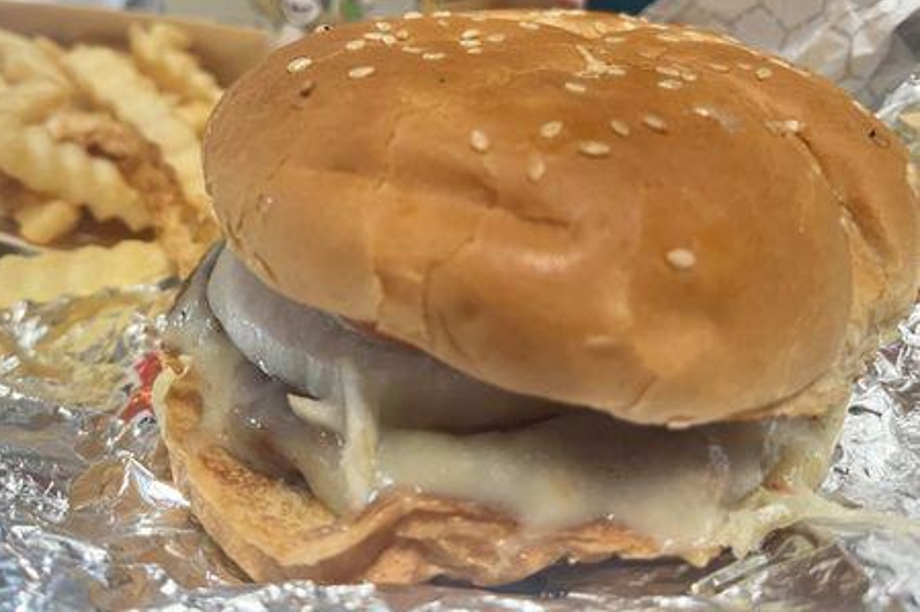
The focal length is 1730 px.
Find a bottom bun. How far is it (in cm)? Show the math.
Position in the image: (371, 535)
Opposite edges: (175, 477), (707, 559)
Apparent size = √((707 - 175)² + (559 - 477)²) = 538 px
Real size ≈ 8.3 cm
Depth = focal length × real size / apparent size = 1730 × 8.3 / 538 = 26.7 cm
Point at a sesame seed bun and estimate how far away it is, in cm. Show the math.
Position in the image: (574, 209)
Opposite edges: (205, 142), (912, 271)
Apparent size = √((912 - 205)² + (271 - 142)²) = 719 px
Real size ≈ 10.8 cm
Depth = focal length × real size / apparent size = 1730 × 10.8 / 719 = 26.0 cm
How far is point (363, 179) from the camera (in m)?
0.262
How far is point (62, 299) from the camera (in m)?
0.391
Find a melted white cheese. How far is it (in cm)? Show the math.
Position in the image: (529, 463)
Opposite edges: (210, 420), (824, 506)
Apparent size = √((824 - 210)² + (506 - 420)²) = 620 px
Real size ≈ 9.6 cm
Depth = focal length × real size / apparent size = 1730 × 9.6 / 620 = 26.8 cm
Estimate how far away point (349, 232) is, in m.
0.257
